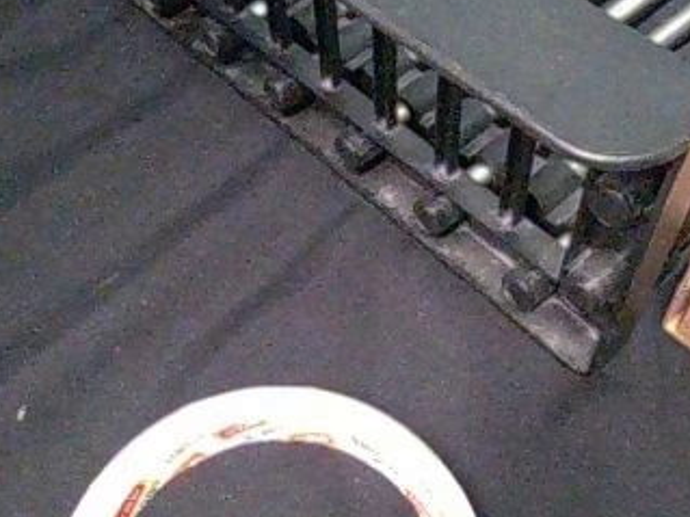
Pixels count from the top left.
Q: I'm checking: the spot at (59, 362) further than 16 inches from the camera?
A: No
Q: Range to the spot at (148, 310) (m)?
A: 0.228 metres
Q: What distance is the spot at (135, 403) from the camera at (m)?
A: 0.211 metres
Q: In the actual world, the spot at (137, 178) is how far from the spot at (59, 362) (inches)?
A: 2.5 inches
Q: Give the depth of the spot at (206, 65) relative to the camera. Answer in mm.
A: 286 millimetres
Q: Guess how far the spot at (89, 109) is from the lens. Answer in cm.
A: 27.7 centimetres
